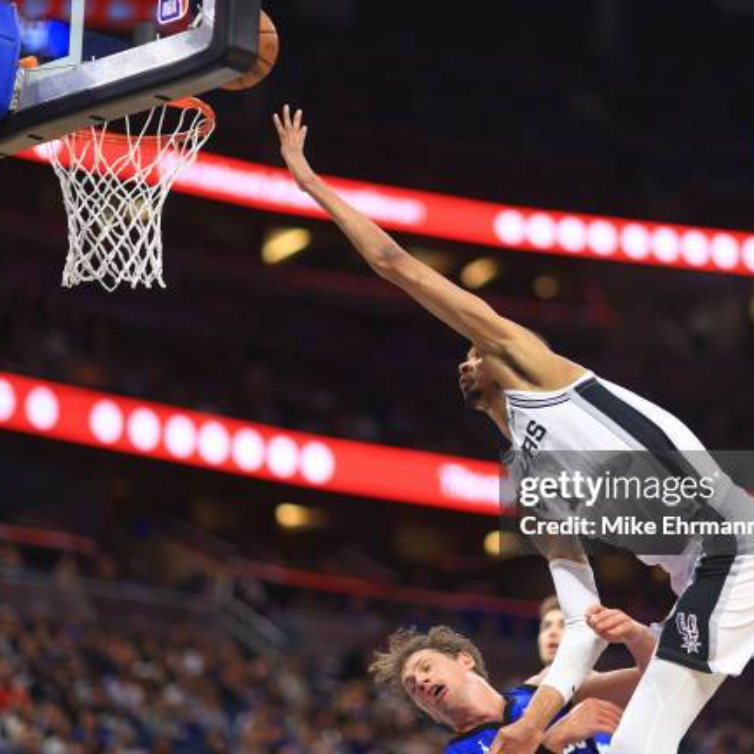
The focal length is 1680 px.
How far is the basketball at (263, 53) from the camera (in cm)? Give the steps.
Endpoints: (266, 12), (225, 90)
Actual size ≈ 32.6 cm
Size in pixels = √((266 − 225)² + (90 − 12)²) = 88 px
Depth = focal length × actual size / size in pixels = 1680 × 32.6 / 88 = 622.4 cm
